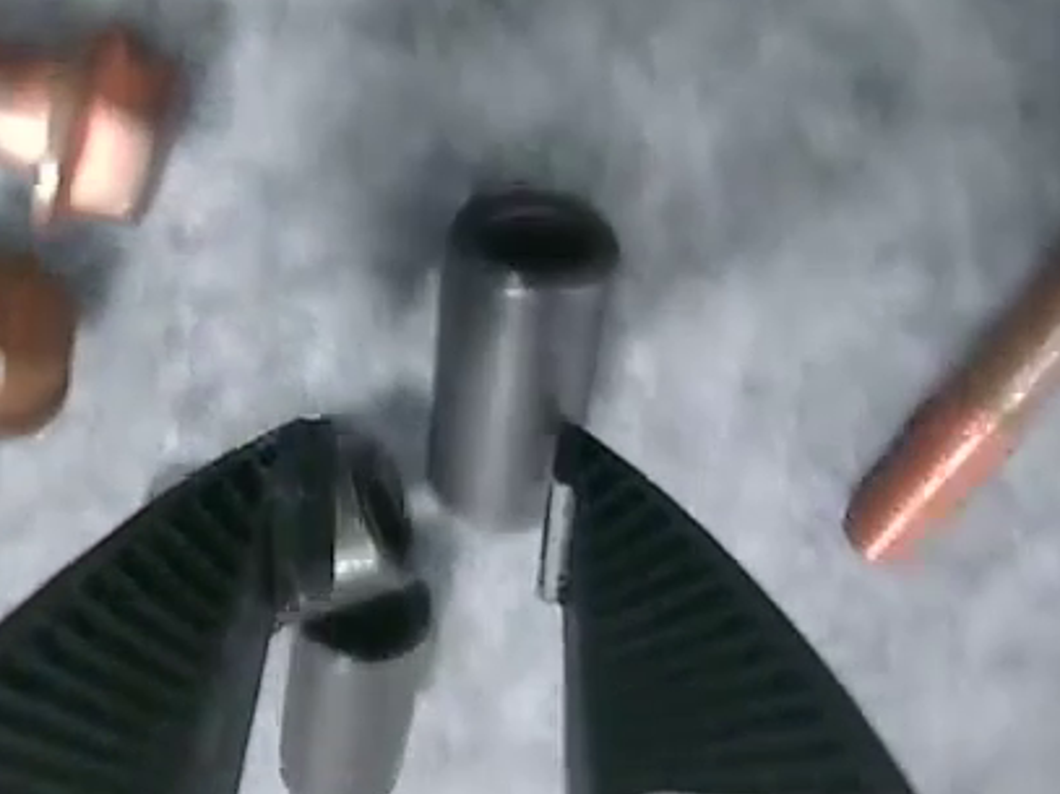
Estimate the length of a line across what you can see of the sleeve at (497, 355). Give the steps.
Actual size ≈ 1.8 cm
Opposite edges: (435, 345), (597, 373)
Size in pixels = √((597 − 435)² + (373 − 345)²) = 164 px
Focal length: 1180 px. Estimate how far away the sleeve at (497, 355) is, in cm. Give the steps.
Distance = focal length × actual size / size in pixels = 1180 × 1.8 / 164 = 13.0 cm
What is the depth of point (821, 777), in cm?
8.3
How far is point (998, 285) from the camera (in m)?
0.131
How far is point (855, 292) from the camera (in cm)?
13.1
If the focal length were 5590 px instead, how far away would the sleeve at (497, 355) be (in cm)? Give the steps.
Distance = focal length × actual size / size in pixels = 5590 × 1.8 / 164 = 61.4 cm
